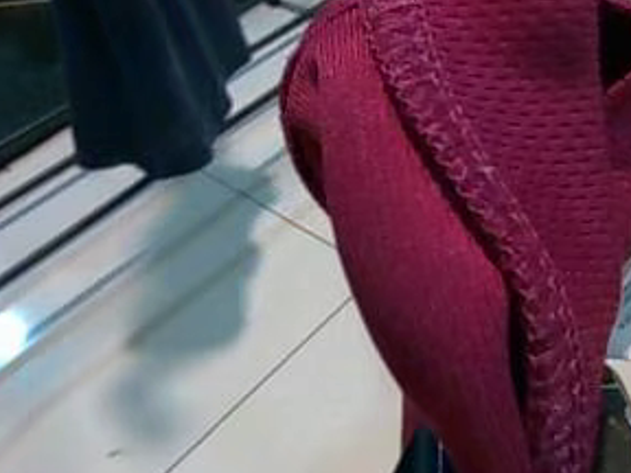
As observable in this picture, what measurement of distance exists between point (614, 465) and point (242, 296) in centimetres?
120.7

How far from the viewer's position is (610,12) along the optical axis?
97mm

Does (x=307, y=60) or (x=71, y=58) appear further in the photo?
(x=71, y=58)

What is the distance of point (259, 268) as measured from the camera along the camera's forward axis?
1303 millimetres

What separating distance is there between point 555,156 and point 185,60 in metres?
1.074

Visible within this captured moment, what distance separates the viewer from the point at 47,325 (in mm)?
1264

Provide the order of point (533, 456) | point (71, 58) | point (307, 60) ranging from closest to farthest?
point (533, 456) → point (307, 60) → point (71, 58)

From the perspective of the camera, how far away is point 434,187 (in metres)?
0.080

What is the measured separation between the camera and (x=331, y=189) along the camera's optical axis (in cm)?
8.7

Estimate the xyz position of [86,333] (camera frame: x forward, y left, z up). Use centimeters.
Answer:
(124.9, 30.2, -13.2)

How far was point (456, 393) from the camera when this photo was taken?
0.072 m

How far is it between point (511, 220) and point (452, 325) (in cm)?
1.1

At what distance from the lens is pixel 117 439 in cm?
112.9

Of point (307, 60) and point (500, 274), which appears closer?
point (500, 274)

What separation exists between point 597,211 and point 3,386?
1211 mm

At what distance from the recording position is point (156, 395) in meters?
1.167

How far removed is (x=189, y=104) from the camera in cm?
110.8

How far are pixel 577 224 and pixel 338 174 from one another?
0.023m

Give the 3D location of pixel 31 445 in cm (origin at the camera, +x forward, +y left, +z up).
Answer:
(113.5, 33.9, -25.5)

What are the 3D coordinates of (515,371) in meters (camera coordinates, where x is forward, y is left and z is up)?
(0.073, -0.017, -0.011)

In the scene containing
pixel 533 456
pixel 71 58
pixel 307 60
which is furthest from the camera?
pixel 71 58

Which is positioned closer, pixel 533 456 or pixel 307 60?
pixel 533 456

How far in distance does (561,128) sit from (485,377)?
27 millimetres
